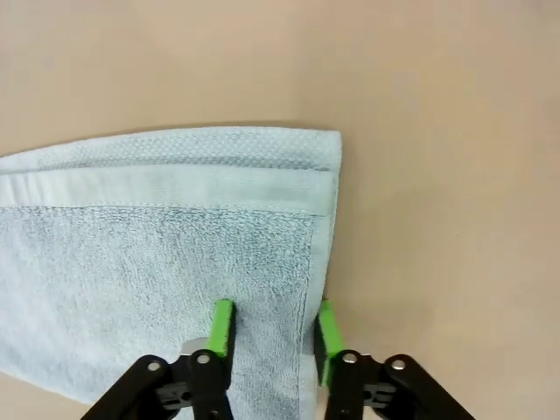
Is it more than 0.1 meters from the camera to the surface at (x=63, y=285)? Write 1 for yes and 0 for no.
1
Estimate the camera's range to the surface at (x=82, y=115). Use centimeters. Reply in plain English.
The distance from the camera to the surface at (x=82, y=115) is 12.0 centimeters.
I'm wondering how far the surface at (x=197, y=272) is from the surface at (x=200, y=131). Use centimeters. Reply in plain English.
The distance from the surface at (x=200, y=131) to the surface at (x=197, y=272) is 6.4 centimeters.
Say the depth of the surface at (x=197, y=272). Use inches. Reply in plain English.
The surface at (x=197, y=272) has a depth from the camera of 5.6 inches.
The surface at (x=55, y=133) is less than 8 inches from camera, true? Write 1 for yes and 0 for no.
1
